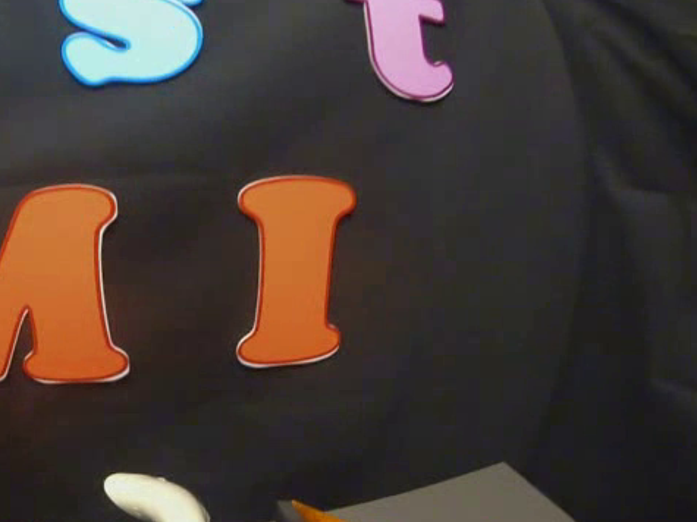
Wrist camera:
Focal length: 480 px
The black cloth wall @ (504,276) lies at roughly 876 millimetres from the camera.
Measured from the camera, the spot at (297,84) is 663 millimetres away.
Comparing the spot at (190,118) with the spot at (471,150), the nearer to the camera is the spot at (190,118).
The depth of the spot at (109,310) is 594 millimetres.
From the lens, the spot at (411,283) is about 791 millimetres away.
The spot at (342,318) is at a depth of 750 millimetres.
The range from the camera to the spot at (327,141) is 694 millimetres.
